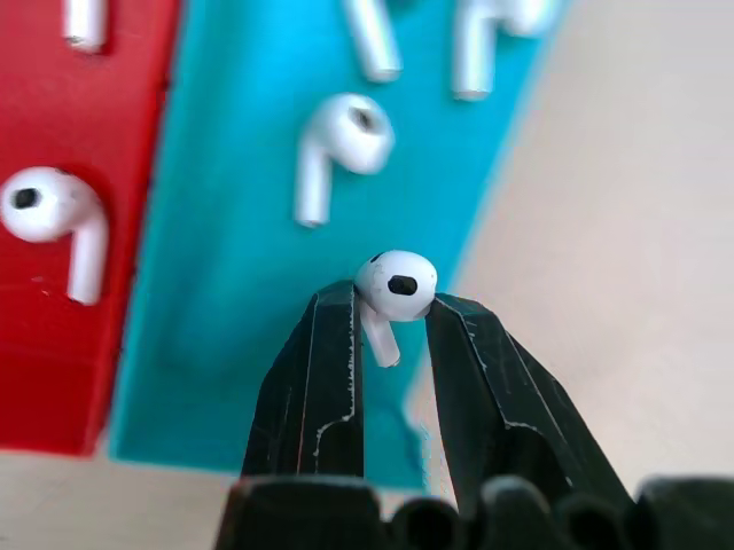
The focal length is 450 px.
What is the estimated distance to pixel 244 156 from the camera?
4.00 inches

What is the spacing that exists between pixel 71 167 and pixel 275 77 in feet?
0.161

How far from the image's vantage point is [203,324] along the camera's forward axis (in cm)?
10.9

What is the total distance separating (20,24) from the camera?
90 mm

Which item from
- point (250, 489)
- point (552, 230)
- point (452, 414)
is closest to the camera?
point (250, 489)

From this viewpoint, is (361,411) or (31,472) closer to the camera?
(361,411)

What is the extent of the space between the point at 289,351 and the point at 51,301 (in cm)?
7.3

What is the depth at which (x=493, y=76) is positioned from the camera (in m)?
0.105

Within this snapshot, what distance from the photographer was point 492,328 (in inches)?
3.08

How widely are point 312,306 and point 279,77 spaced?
0.052 metres

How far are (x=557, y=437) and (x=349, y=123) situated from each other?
71 millimetres

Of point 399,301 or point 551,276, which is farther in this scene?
point 551,276

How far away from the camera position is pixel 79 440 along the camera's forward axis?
0.354ft

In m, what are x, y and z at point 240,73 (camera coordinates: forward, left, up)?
(0.097, 0.026, 0.043)

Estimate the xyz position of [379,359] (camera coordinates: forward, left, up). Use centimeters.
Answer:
(10.7, -0.4, -2.0)

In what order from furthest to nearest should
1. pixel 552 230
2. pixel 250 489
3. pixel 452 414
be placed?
pixel 552 230 > pixel 452 414 > pixel 250 489

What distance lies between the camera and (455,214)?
0.371ft

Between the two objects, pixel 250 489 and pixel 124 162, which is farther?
pixel 124 162

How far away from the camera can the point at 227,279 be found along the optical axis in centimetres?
10.8

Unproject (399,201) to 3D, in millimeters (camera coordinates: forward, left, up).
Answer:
(110, -10, 18)

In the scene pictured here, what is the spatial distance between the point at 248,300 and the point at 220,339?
12mm

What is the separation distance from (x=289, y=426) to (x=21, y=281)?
0.282ft

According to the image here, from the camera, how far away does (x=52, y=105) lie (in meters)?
0.094
